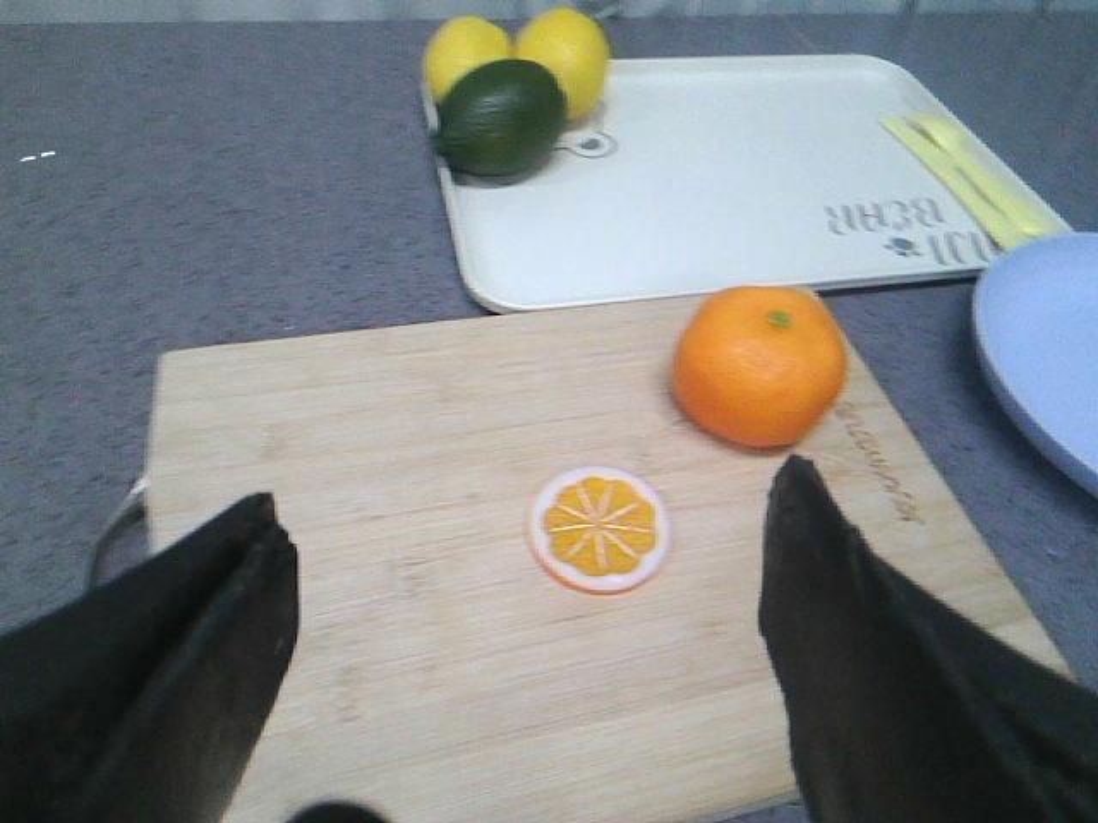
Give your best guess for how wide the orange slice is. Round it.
0.06 m
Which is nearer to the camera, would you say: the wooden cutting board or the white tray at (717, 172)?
the wooden cutting board
